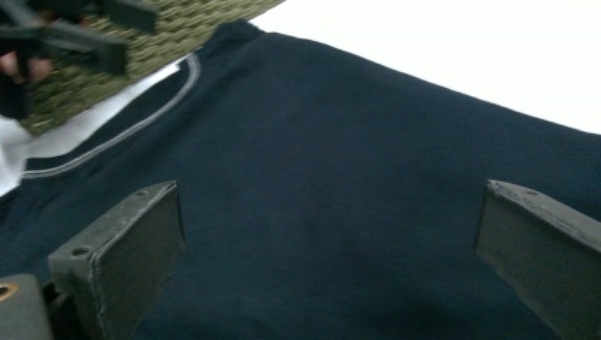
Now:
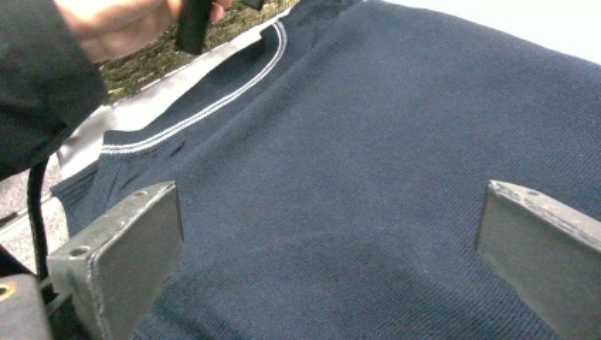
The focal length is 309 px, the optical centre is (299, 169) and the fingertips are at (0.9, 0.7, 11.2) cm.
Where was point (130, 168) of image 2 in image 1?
[50, 190]
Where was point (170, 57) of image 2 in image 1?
[96, 90]
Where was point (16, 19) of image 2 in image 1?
out of view
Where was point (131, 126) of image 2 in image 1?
[52, 153]
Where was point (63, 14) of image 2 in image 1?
out of view
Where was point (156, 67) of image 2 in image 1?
[83, 99]
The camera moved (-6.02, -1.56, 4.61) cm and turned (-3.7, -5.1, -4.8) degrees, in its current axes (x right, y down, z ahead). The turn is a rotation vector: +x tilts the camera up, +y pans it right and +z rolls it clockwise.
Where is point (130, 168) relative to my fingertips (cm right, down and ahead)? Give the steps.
In image 1: (50, 190)
Lens distortion: small
Corrected for the turn = (50, 190) rotated by (3.7, 5.1, 4.8) degrees = (92, 151)
Disparity in x = 92 − 130 = -38 px
Pixels from centre = 92 − 299 = -207 px
Depth = (focal length × move right − pixels from centre × move ahead) ÷ disparity = (309 × (-6.02) − (-207) × 4.61) ÷ (-38) = (-1860.18 − (-954.27)) ÷ (-38) = -905.91 ÷ (-38) = 23.8 cm
Right of the camera = (x − centre x) × depth ÷ focal length = (130 − 299) × 23.8 ÷ 309 = -13.0 cm
Down from the camera = (y − centre y) × depth ÷ focal length = (168 − 169) × 23.8 ÷ 309 = -0.1 cm
From the fingertips = (right, down, depth) − fingertips = (-13.0, -0.1, 23.8) − (0.9, 0.7, 11.2) = (-13.9, -0.8, 12.6) cm
Between the fingers? no
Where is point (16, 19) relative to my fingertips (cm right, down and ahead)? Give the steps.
In image 1: out of view, so can't triangulate
Estimated depth ≈ 18.8 cm
Right of the camera = (x − centre x) × depth ÷ focal length = (16 − 299) × 18.8 ÷ 309 = -17.2 cm
Down from the camera = (y − centre y) × depth ÷ focal length = (19 − 169) × 18.8 ÷ 309 = -9.1 cm
From the fingertips = (right, down, depth) − fingertips = (-17.2, -9.1, 18.8) − (0.9, 0.7, 11.2) = (-18.1, -9.8, 7.6) cm
Between the fingers? no
